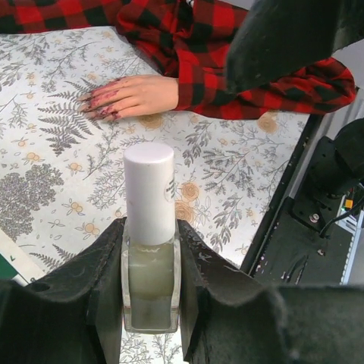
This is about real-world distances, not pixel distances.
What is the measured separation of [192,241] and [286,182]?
18.68 inches

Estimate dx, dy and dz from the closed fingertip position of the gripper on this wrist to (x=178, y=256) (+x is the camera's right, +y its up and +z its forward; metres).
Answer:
(0.013, -0.004, -0.041)

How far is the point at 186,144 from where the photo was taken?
531 mm

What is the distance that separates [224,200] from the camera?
19.70 inches

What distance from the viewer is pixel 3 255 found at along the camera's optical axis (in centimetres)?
36.3

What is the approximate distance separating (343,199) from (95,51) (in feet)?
1.628

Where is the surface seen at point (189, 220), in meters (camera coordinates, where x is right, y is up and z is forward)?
(0.009, -0.054, 0.465)

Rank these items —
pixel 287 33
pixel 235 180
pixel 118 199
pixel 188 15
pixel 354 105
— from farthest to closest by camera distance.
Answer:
pixel 354 105 → pixel 188 15 → pixel 235 180 → pixel 118 199 → pixel 287 33

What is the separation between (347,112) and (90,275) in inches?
28.90

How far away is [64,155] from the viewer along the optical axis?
45.2cm

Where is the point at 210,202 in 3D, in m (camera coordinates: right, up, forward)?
(0.041, -0.030, 0.491)

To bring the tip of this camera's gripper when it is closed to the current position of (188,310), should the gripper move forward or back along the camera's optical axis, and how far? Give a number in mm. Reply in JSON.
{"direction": "back", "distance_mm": 58}

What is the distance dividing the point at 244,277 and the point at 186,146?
0.451 metres

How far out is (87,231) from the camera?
411mm

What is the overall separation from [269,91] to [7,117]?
0.442m

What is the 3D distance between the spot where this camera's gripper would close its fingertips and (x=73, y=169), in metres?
0.330

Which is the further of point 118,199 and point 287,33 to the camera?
point 118,199

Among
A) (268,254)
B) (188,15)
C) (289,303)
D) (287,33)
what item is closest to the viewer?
(289,303)

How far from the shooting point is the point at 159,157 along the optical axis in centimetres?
9.5

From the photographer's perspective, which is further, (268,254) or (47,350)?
(268,254)

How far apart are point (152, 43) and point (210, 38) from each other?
4.13 inches

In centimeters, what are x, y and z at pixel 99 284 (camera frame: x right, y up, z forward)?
(-2.0, -2.5, 7.6)

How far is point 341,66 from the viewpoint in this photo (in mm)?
629

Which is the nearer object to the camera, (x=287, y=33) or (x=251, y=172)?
(x=287, y=33)

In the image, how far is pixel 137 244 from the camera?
0.107 metres

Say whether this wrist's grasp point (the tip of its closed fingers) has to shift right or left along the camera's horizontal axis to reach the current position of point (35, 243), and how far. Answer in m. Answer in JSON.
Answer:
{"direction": "left", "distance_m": 0.164}

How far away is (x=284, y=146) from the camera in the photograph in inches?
23.41
